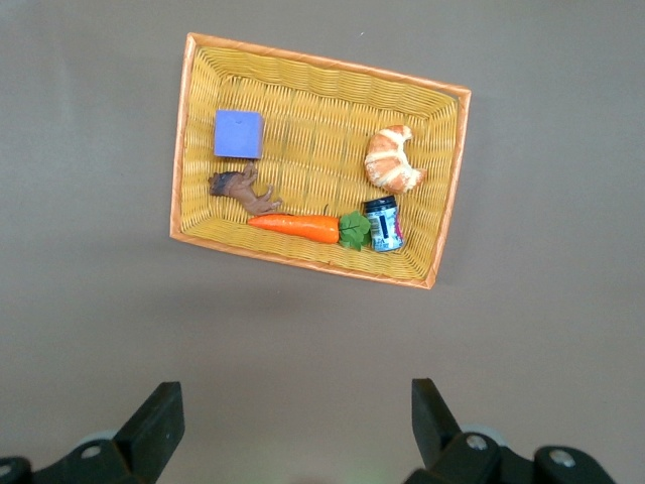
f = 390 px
Would you say the spot at pixel x=568, y=370 or the yellow basket at x=196, y=131 is farther from the camera?
=> spot at pixel x=568, y=370
In this picture, how far from the camera is the carrot at x=294, y=226? Give it in millimetres.
=> 594
the depth at the spot at pixel x=413, y=100? Give it in millimetres.
=> 557
Estimate the distance between the camera and the spot at pixel x=120, y=142. Give it in millimetres.
=> 600
From the camera, how far is the spot at pixel x=196, y=115? Give it in millimetres.
=> 549
What distance separates the spot at pixel x=430, y=331 from the yellow basket at x=196, y=131? Give it in millimetres.
=> 474
What's the depth of the spot at pixel x=588, y=202 in this frame? Give it in millimetres.
=> 602
Camera distance of the spot at pixel x=325, y=204? Give it in millimetres.
=> 610
